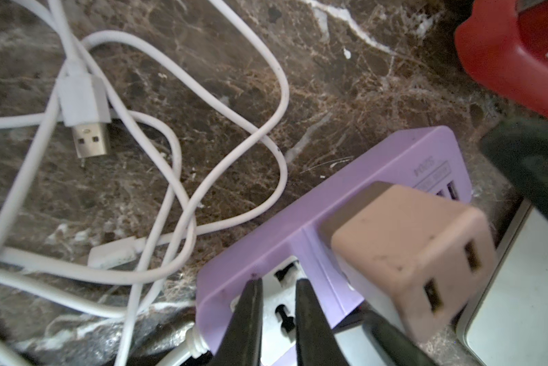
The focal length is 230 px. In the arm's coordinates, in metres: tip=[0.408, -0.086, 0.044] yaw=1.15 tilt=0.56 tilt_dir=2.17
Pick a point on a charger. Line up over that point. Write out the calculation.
Charger: pixel (410, 252)
Going straight down, the gripper lands at: (273, 286)
Gap right in the picture ≈ 0.028 m
Gap up in the picture ≈ 0.025 m
Picture right, in the arm's axes = (cos(yaw), sin(yaw)) = (cos(1.15), sin(1.15)) = (0.408, 0.913)
Picture up, in the arm's axes = (-sin(yaw), cos(yaw)) = (-0.913, 0.408)
Move = gap right · picture right + gap up · picture up = 0.028 · (0.408, 0.913) + 0.025 · (-0.913, 0.408) = (-0.011, 0.036) m
Target = tip + move = (0.408, -0.086) + (-0.011, 0.036) = (0.397, -0.050) m
Length of the move = √((-0.011)² + 0.036²) = 0.038 m
Lined up to begin with (within 0.02 m)? 0.038 ≥ 0.02, so no
